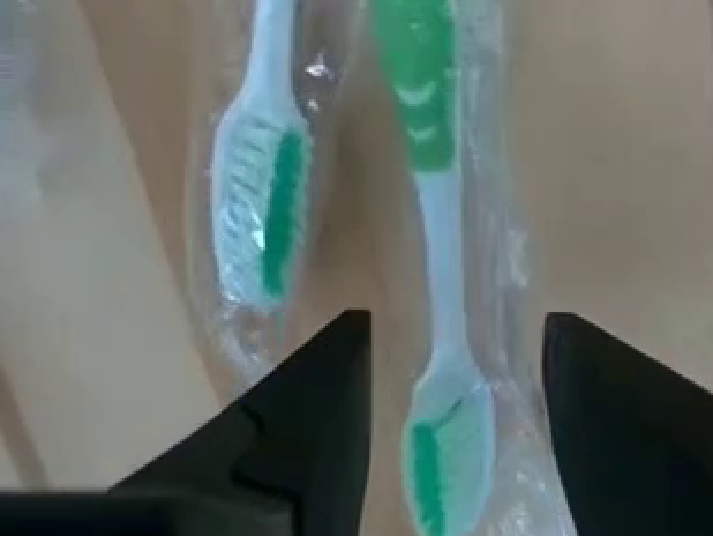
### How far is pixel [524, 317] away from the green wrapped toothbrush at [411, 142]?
around 1.4 in

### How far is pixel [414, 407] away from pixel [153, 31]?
around 2.9 in

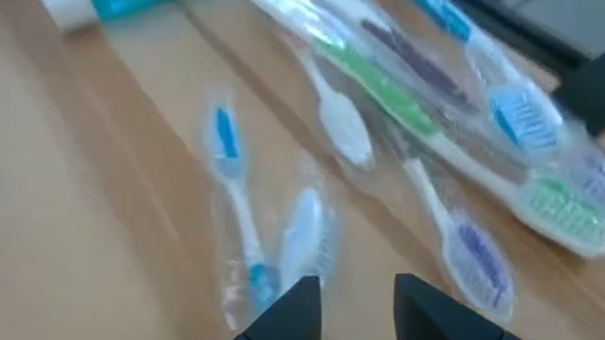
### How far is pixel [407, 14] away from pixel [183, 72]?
around 4.1 in

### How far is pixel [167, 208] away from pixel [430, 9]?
around 5.5 in

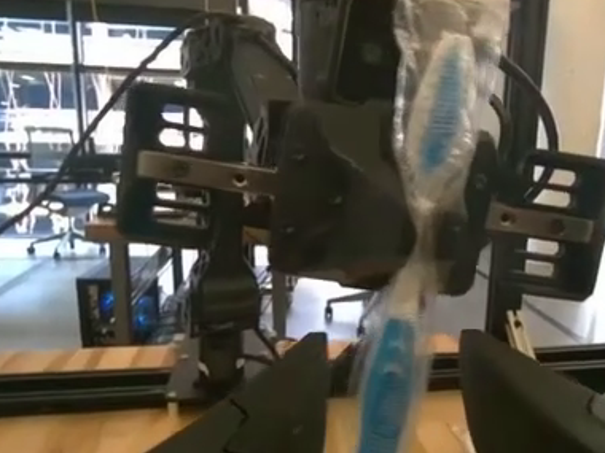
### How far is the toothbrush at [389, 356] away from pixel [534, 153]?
around 4.6 in

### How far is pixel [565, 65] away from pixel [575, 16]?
around 15.4 in

